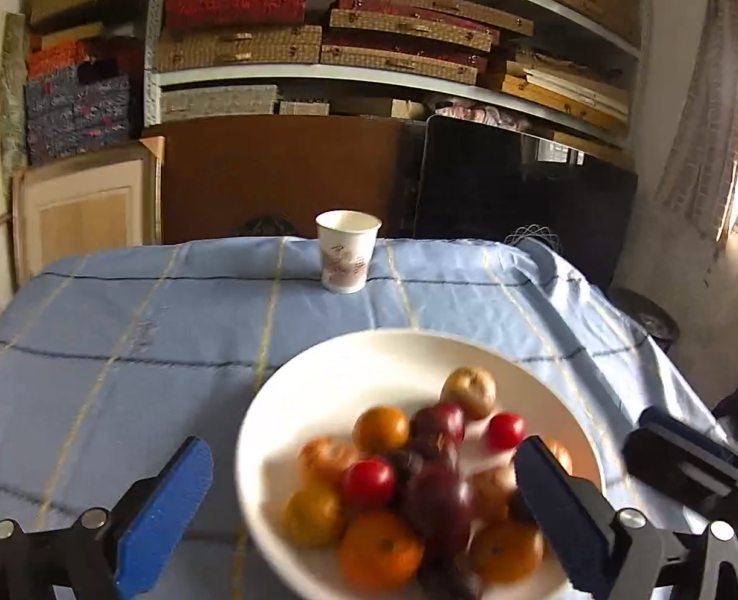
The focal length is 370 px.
Guess how far the blue cloth at pixel (97, 362) is from the lens. Report lengths in m. A rough figure will do. Digits only. 0.29
What depth does the camera see the white bowl at pixel (308, 386) at? Report lengths in m. A rough figure will do. Digits only. 0.27
Estimate depth: the brownish fruit at pixel (468, 391). Report lengths in m. A rough figure will do. Digits only. 0.26
When you look at this picture and think about how far things are from the camera, which would you say is nearer, the point at (427, 339) or the point at (93, 179)? point at (427, 339)
